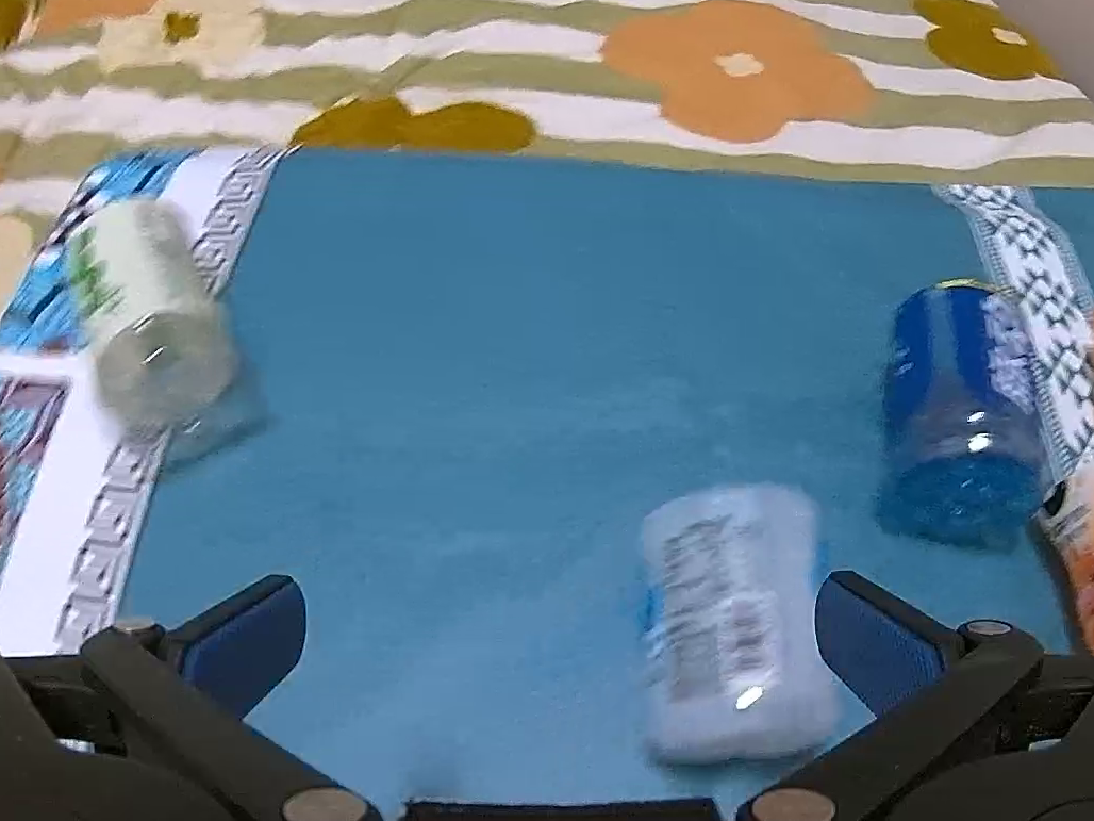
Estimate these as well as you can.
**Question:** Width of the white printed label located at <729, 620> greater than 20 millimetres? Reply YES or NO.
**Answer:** YES

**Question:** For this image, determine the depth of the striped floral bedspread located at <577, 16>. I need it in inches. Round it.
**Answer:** 33 inches

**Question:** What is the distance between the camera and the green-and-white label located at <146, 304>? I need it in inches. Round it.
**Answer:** 11 inches

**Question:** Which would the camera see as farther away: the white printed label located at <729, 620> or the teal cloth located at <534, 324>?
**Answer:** the teal cloth

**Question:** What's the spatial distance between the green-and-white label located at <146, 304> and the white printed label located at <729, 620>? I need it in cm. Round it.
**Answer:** 24 centimetres

